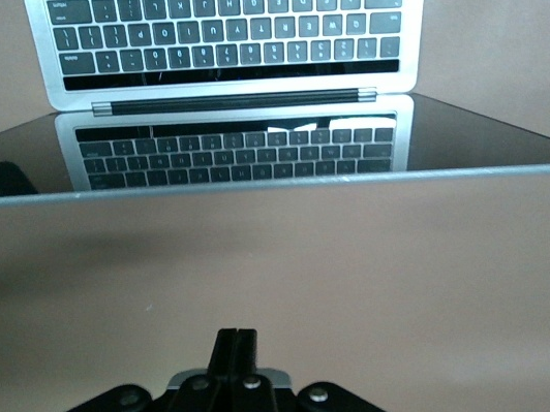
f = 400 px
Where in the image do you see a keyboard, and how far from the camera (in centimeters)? (230,23), 30.5 centimeters
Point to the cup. No cup in view, so I can't say.
